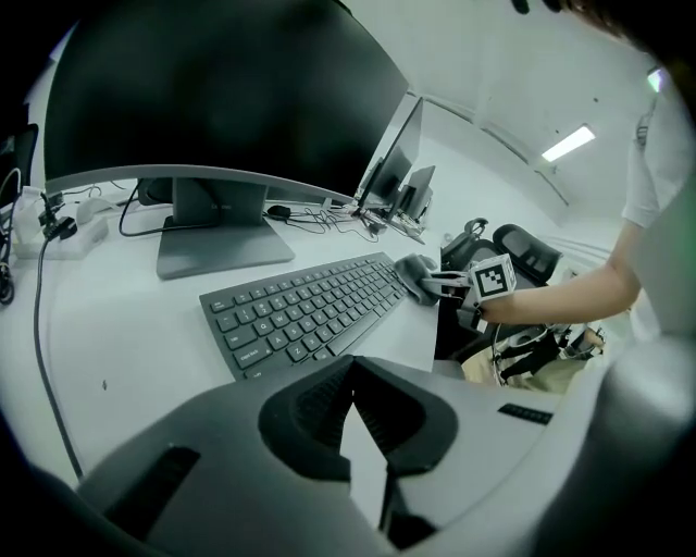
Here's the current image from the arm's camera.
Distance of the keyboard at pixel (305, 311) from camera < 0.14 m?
no
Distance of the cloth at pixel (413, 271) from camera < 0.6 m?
yes
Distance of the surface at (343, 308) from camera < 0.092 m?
no
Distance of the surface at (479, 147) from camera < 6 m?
yes
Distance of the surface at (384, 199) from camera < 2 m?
yes
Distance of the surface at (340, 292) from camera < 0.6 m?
yes
